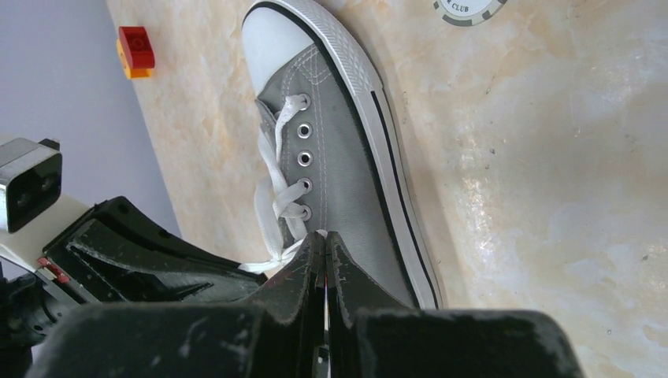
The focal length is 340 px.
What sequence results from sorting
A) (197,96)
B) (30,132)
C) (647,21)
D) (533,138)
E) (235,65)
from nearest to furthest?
1. (647,21)
2. (533,138)
3. (235,65)
4. (197,96)
5. (30,132)

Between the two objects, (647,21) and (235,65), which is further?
(235,65)

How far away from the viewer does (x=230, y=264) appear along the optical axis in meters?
0.25

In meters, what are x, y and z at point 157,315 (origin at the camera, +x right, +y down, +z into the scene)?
(-0.017, 0.012, 0.033)

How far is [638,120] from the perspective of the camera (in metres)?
0.12

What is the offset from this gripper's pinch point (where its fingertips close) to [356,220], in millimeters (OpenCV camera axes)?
(17, -3, 57)

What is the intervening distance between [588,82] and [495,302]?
11.9 centimetres

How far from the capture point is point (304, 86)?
0.20 m

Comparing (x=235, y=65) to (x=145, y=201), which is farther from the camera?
(x=145, y=201)

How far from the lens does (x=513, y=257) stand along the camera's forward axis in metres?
0.17

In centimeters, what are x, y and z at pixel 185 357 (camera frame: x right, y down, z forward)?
(-1.3, 1.5, 3.0)

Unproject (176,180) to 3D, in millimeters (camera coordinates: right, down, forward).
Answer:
(-285, -19, 615)

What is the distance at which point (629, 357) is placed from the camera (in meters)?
0.15

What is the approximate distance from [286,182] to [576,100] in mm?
151

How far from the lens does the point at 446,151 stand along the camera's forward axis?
0.19 meters

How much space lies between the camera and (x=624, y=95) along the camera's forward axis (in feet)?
0.41

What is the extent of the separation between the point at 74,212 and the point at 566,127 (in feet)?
0.95

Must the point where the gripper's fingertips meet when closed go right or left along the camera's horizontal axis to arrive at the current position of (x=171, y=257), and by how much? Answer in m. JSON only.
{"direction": "left", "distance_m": 0.109}

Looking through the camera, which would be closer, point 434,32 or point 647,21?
point 647,21

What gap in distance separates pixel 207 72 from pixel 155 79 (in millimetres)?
219

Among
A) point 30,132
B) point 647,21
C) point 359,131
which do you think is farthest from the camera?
point 30,132

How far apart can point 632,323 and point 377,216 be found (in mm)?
124

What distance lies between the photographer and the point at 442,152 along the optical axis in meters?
0.19

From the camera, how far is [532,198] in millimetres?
159

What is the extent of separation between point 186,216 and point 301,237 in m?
0.50

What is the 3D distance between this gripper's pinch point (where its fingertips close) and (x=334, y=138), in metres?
0.07

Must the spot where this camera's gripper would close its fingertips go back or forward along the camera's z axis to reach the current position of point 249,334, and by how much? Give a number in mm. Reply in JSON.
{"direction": "back", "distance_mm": 116}
